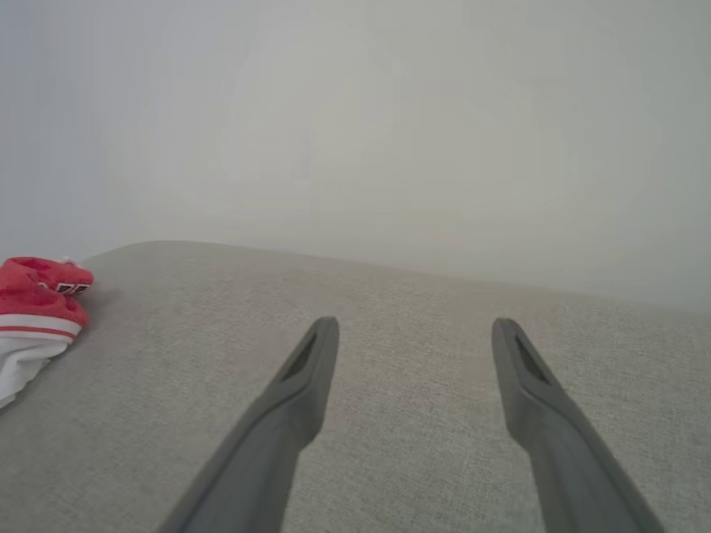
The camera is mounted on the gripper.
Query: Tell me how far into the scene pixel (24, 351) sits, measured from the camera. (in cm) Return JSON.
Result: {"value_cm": 32.1}
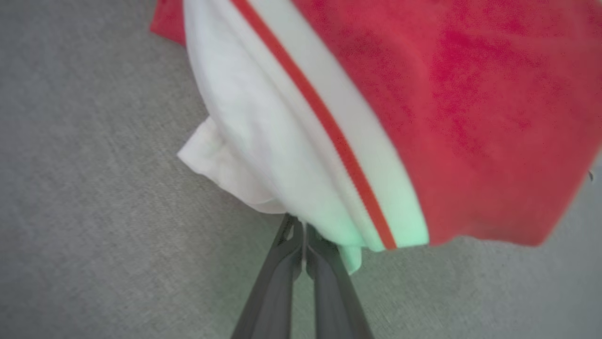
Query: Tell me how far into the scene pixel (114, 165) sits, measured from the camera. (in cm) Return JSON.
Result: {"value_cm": 9.8}
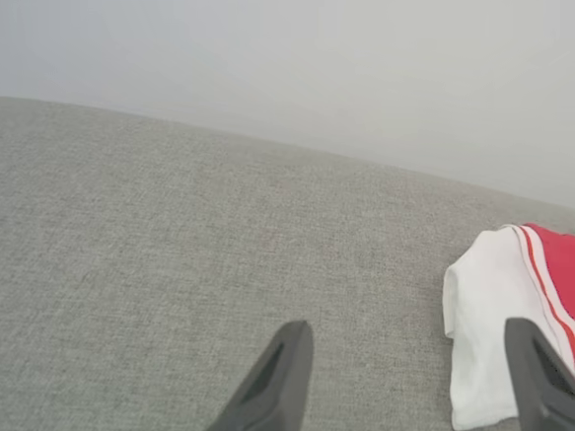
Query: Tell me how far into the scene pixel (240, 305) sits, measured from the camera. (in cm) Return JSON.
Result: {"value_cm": 22.7}
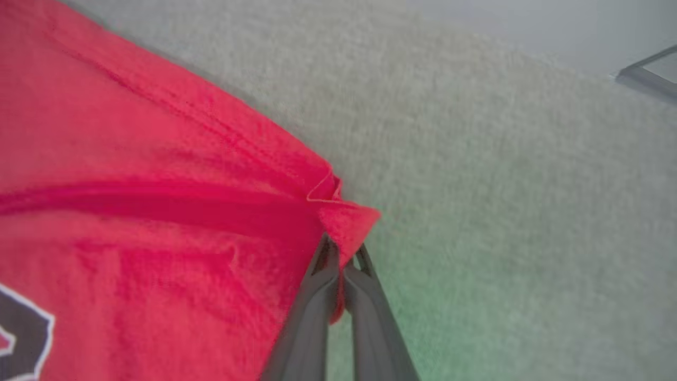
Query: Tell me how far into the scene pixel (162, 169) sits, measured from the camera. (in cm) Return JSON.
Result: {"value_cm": 11.1}
